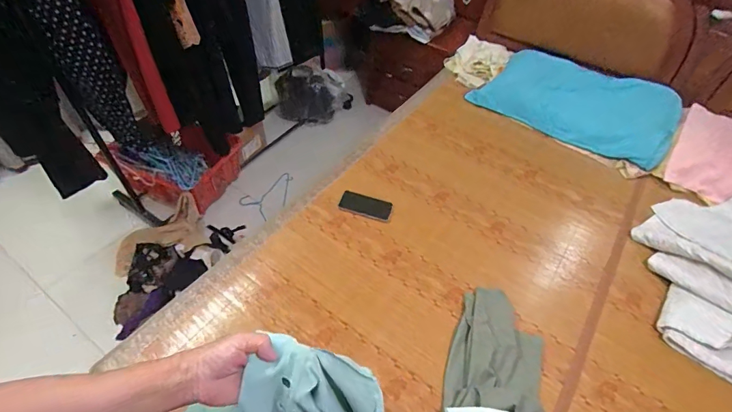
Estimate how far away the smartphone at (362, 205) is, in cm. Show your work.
Edge pixels: (340, 198), (391, 213)
Real size parallel to the image plane ≈ 16.5 cm
Size in the image = √((391 − 340)² + (213 − 198)²) = 53 px
Focal length ≈ 390 px
Distance from the camera = focal length × real size ÷ size in the image = 390 × 16.5 ÷ 53 = 121.4 cm
